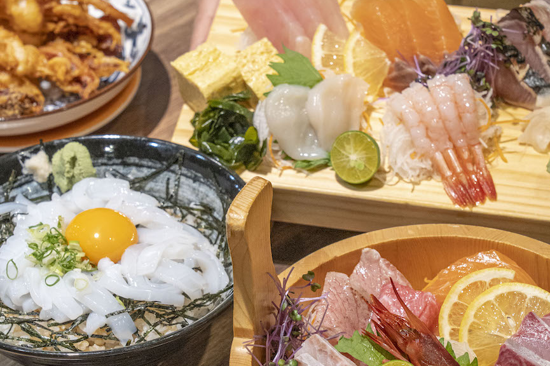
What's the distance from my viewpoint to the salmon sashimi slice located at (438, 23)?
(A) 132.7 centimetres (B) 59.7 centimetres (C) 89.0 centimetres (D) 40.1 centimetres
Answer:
(C) 89.0 centimetres
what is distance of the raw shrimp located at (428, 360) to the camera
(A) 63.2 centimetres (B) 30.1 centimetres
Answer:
(A) 63.2 centimetres
